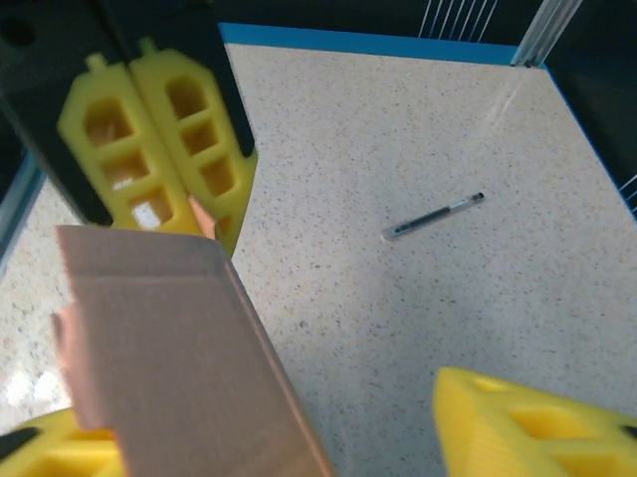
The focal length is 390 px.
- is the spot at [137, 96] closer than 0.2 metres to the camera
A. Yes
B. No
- A
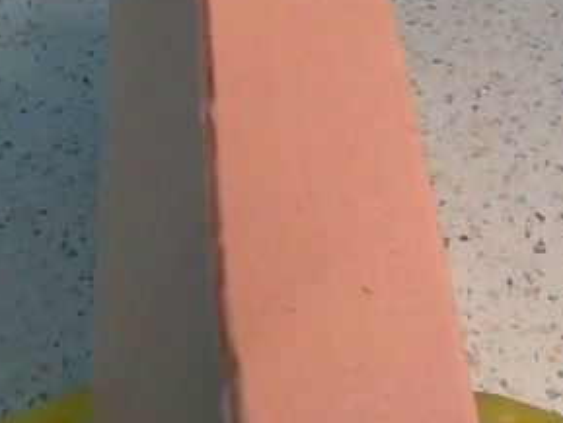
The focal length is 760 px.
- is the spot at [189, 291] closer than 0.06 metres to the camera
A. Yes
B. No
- B
